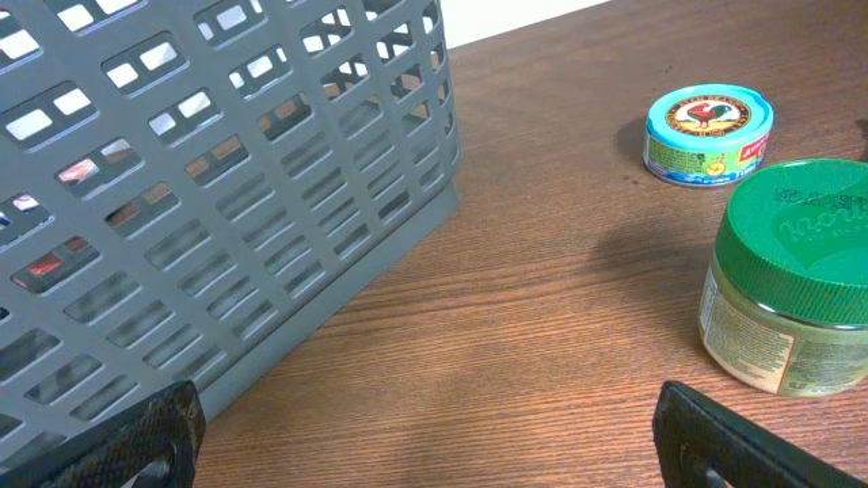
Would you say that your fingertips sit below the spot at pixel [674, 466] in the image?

No.

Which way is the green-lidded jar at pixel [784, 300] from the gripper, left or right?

Right, judging by the image.

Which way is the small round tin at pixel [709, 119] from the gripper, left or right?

Right, judging by the image.

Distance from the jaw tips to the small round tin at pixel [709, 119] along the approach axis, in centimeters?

22.6 centimeters in the pointing direction.

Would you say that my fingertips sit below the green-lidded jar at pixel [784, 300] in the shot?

Yes.

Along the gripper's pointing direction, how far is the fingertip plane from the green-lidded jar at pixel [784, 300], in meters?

0.063 meters in the pointing direction.

